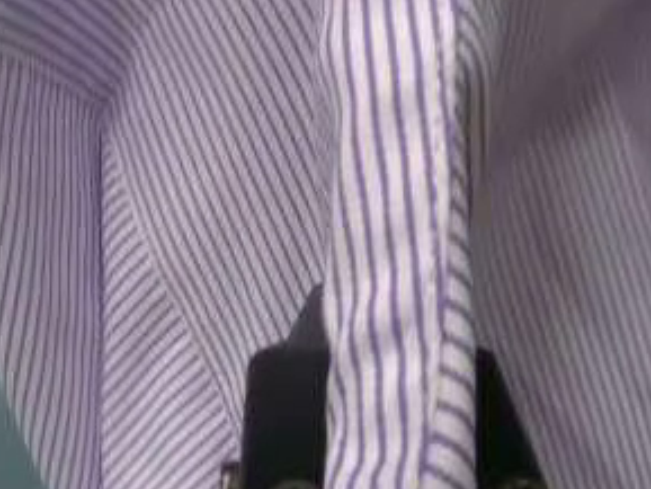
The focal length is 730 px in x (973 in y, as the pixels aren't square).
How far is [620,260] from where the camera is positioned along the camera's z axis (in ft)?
0.544

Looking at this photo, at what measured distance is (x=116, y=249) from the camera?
0.168m

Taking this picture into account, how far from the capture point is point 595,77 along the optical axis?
0.557ft

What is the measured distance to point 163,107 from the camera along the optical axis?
164 mm

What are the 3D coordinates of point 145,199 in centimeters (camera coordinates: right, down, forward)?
(-4.1, -0.7, 16.6)

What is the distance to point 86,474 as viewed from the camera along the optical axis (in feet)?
0.543

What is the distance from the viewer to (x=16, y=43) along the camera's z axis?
15.8cm

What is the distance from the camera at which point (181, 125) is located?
16.2cm

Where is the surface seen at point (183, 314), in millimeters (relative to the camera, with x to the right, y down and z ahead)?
(-32, 12, 161)

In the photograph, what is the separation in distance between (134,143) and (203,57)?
0.89 inches

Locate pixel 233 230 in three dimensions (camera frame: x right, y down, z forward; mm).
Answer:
(-20, -2, 158)

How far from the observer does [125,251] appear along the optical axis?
0.167m

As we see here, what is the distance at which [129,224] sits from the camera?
16.7 centimetres

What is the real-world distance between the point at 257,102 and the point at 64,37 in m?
0.045
